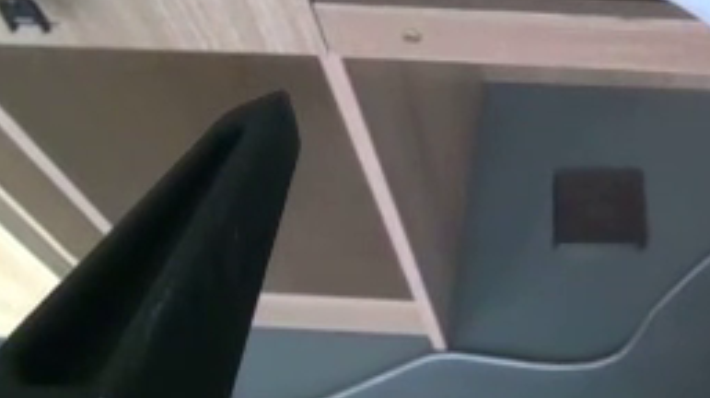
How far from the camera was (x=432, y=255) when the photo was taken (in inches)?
37.25

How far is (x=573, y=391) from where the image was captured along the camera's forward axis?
3.311ft

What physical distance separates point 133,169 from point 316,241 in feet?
0.677

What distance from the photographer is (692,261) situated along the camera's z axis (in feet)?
3.436

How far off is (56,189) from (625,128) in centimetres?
68.0

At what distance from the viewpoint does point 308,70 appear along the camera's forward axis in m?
1.132

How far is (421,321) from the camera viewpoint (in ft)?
3.375

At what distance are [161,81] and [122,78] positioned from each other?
0.214 ft

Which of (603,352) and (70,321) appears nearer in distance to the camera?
(70,321)

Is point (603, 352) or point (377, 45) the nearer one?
point (377, 45)

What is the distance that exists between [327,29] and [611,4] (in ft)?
0.565

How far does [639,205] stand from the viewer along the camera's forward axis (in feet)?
3.599

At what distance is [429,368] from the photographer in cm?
105.9

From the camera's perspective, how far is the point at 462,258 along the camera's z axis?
3.667ft

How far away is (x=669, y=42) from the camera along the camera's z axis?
0.513m

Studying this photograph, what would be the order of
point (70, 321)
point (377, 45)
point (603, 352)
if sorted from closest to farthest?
point (70, 321) < point (377, 45) < point (603, 352)

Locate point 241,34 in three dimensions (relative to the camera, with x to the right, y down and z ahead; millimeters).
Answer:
(-66, -101, 581)

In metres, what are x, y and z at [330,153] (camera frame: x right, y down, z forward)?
(-0.024, -0.052, 1.079)

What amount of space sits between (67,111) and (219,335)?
0.750 metres

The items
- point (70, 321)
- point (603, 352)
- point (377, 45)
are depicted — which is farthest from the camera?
point (603, 352)

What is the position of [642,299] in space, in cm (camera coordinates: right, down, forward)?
(33.9, 12.3, 103.9)

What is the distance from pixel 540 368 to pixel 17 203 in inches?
21.96
